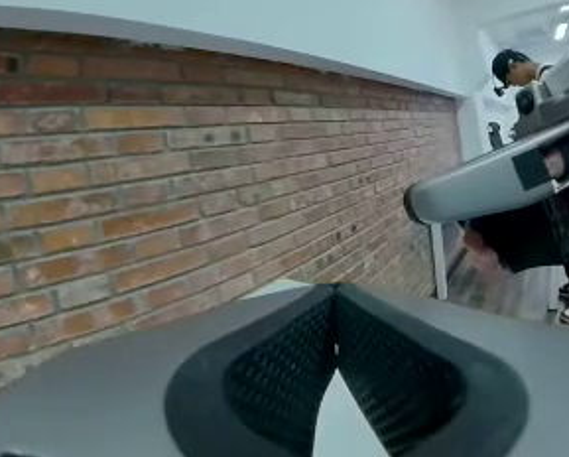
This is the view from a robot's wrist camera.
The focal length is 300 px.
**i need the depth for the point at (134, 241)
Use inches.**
Depth: 25.9 inches.

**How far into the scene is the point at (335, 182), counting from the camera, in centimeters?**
112.6 centimeters from the camera.

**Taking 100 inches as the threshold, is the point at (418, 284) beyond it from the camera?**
No

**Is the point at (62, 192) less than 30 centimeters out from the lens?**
No

